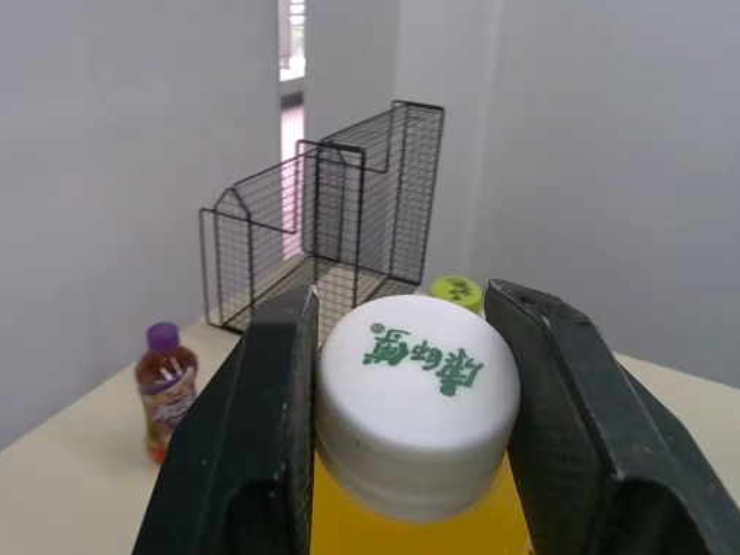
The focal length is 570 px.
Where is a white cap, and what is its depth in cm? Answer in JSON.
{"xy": [416, 407], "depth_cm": 7.7}
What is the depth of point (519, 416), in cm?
8.3
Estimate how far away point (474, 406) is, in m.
0.077
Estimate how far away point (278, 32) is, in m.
1.024
